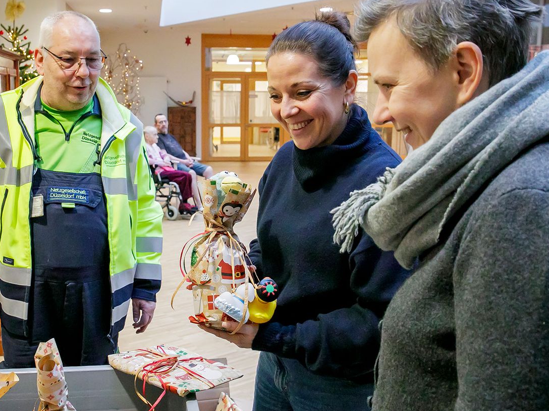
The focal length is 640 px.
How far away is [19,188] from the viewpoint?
2.25m

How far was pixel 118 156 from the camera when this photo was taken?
7.83 ft

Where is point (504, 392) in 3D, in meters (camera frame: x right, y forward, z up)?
(0.26, 0.72, -0.21)

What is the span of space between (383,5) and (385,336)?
0.48 m

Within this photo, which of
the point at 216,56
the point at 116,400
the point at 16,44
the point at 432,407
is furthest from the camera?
the point at 216,56

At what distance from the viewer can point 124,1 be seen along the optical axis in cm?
1254

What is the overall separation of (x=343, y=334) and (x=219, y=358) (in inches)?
29.8

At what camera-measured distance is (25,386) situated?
169 cm

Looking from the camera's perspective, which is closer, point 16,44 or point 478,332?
point 478,332

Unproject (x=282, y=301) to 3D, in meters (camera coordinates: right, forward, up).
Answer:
(0.02, 1.51, -0.23)

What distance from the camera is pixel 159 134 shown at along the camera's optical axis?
35.6ft

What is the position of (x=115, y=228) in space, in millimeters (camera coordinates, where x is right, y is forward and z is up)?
(-579, 2324, -84)

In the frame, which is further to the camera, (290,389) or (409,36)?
(290,389)

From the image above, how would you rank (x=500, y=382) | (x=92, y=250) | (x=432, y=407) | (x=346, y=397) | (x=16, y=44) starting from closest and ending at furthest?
(x=500, y=382) → (x=432, y=407) → (x=346, y=397) → (x=92, y=250) → (x=16, y=44)

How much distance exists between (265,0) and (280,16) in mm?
1652

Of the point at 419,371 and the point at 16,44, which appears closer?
the point at 419,371

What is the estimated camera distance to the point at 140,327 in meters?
2.59

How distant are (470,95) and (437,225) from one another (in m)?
0.19

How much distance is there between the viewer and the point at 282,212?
156 centimetres

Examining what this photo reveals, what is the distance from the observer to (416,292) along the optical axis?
34.1 inches

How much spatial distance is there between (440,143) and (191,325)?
4.35 meters

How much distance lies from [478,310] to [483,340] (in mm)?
34

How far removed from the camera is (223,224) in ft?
5.10
